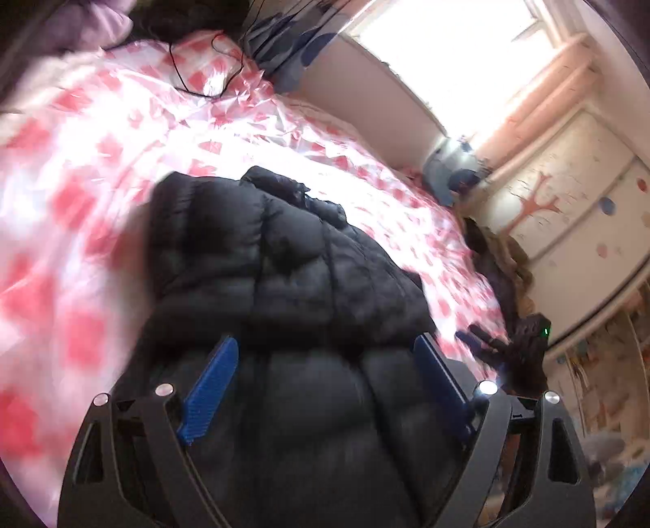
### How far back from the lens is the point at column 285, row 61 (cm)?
I'd say 70.6 cm.

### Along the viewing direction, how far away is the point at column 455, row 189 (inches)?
The camera is 54.0 in from the point at column 455, row 189.

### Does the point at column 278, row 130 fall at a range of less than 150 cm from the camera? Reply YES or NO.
YES

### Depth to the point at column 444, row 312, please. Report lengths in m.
0.673 m, roughly.

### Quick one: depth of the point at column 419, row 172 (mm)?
Depth: 1369 mm.

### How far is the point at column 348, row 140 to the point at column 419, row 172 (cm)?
66.1 cm

